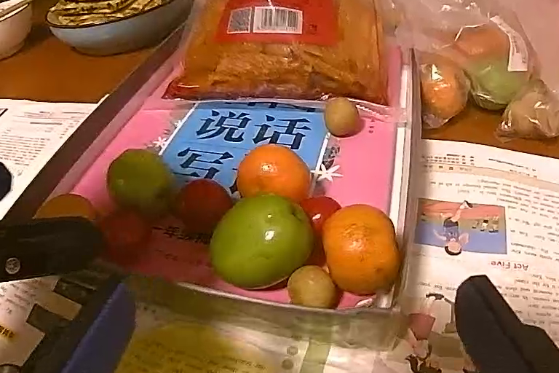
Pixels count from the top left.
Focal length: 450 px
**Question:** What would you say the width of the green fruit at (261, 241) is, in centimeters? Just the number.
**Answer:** 5

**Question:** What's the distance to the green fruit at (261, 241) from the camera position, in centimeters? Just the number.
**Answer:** 19

